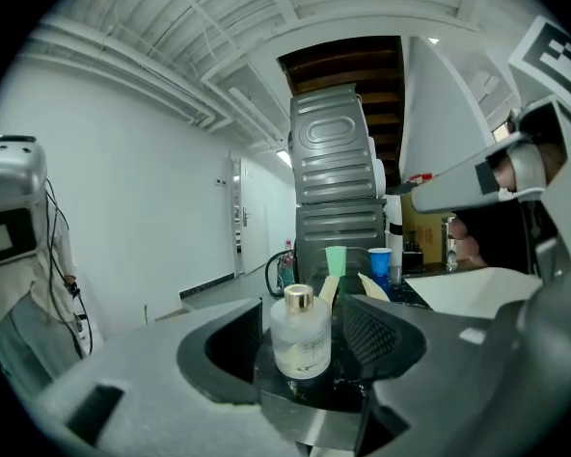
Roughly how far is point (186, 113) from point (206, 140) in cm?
48.1

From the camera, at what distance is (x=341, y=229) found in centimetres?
77.0

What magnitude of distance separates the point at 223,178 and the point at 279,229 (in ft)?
5.726

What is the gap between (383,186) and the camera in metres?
0.724

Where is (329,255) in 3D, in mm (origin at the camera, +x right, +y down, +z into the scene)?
(142, 87, 456)

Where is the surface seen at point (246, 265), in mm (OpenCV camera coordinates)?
(-646, 610, 2340)

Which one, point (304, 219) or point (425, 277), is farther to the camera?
point (304, 219)

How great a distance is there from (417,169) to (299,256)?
6.226 feet

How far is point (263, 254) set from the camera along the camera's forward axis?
9.214ft

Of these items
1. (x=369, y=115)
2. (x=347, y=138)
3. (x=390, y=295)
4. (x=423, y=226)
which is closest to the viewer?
(x=390, y=295)

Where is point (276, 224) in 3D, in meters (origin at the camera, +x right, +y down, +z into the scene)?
(-0.209, -0.100, 3.308)

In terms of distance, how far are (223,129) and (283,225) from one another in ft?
7.857

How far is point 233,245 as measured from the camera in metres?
2.209

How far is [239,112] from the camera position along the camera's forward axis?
1.549m

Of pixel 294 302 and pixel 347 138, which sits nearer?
pixel 294 302

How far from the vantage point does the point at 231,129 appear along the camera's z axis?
6.918ft

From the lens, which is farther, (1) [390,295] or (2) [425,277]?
(2) [425,277]

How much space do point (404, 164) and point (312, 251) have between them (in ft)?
7.202

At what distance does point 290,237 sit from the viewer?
4026mm

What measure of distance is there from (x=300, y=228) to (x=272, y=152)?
118.16 inches

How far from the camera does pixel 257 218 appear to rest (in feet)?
8.760

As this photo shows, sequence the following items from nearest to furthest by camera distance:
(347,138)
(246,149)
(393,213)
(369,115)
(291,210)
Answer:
(347,138) → (393,213) → (369,115) → (246,149) → (291,210)

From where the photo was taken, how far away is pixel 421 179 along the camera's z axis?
1.990ft
